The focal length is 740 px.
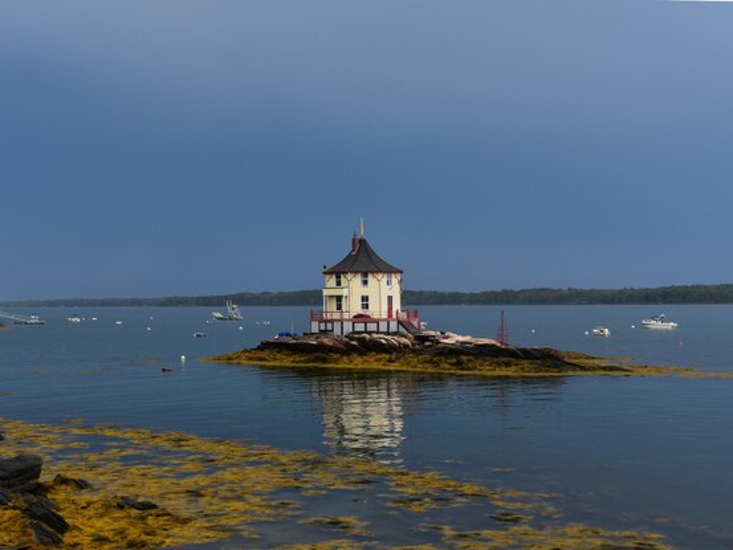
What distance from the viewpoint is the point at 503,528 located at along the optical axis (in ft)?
70.1

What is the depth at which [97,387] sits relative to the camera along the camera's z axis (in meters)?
61.3

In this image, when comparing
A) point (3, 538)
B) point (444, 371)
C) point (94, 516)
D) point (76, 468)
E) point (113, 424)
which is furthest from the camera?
point (444, 371)

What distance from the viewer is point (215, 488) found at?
85.9ft

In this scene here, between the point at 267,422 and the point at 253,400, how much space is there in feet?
31.1

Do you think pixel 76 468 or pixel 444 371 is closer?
pixel 76 468

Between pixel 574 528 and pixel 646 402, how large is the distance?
30.8m

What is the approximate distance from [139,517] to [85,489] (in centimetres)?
435

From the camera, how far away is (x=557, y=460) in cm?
3097

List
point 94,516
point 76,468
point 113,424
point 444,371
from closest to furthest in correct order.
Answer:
1. point 94,516
2. point 76,468
3. point 113,424
4. point 444,371

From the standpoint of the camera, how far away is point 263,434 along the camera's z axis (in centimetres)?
3788

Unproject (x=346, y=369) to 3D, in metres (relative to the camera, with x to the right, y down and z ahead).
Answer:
(-2.00, 9.49, 74.81)

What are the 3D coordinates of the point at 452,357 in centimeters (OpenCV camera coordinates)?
(859, 822, 7418)

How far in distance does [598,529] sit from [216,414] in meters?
28.6

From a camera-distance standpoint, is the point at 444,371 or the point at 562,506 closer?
the point at 562,506

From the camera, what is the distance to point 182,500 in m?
24.5

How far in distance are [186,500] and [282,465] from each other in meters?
6.09

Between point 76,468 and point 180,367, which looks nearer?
point 76,468

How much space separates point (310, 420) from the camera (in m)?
42.2

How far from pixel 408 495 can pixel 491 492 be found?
9.52ft

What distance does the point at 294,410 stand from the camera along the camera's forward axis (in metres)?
46.4

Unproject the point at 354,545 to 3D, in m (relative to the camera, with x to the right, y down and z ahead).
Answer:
(-0.32, 7.25, 19.92)

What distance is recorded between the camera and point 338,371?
72.1m
